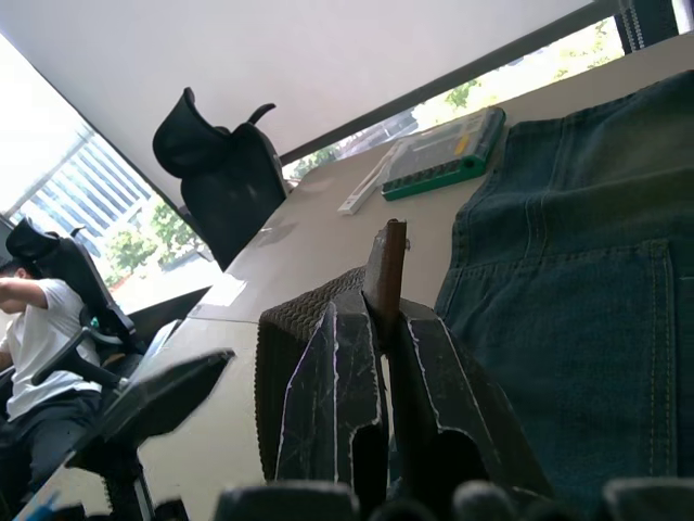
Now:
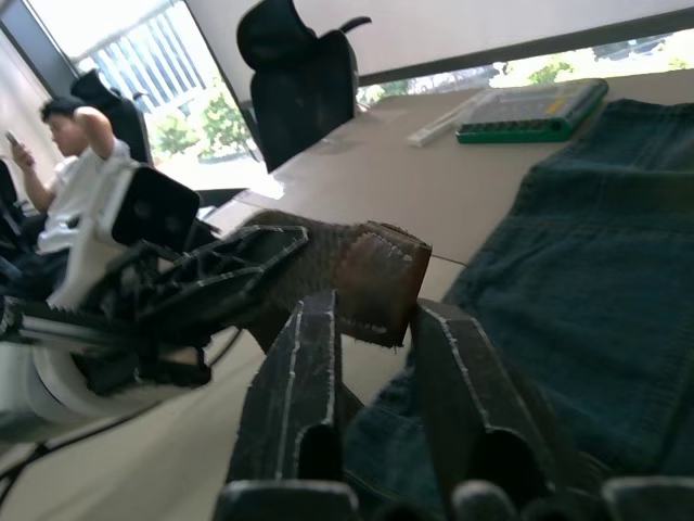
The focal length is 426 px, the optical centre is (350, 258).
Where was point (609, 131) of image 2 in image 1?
[519, 156]
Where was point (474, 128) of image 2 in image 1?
[395, 184]
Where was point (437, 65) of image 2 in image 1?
[349, 127]
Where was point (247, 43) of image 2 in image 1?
[166, 156]
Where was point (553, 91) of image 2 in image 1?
[457, 129]
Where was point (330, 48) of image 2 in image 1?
[244, 140]
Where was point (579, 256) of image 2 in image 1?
[529, 297]
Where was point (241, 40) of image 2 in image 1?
[159, 155]
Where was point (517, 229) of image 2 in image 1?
[463, 282]
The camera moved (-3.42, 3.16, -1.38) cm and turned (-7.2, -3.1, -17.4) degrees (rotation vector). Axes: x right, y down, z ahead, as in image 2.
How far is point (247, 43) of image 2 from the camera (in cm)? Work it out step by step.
Match in image 1: (166, 156)
Lens distortion: small
Corrected for the turn = (166, 156) rotated by (7.2, 3.1, 17.4) degrees = (232, 52)
Parallax in x = 232 - 247 = -15 px
Pixels from centre = 232 - 350 = -118 px
Depth = (focal length × move right - pixels from centre × move ahead) / parallax = (426 × (-3.42) - (-118) × (-1.38)) / (-15) = (-1456.92 - 162.84) / (-15) = -1619.76 / (-15) = 108.0 cm
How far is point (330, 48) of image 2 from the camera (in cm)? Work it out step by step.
Match in image 1: (244, 140)
Lens distortion: small
Corrected for the turn = (244, 140) rotated by (7.2, 3.1, 17.4) degrees = (313, 58)
Parallax in x = 313 - 330 = -17 px
Pixels from centre = 313 - 350 = -37 px
Depth = (focal length × move right - pixels from centre × move ahead) / parallax = (426 × (-3.42) - (-37) × (-1.38)) / (-17) = (-1456.92 - 51.06) / (-17) = -1507.98 / (-17) = 88.7 cm
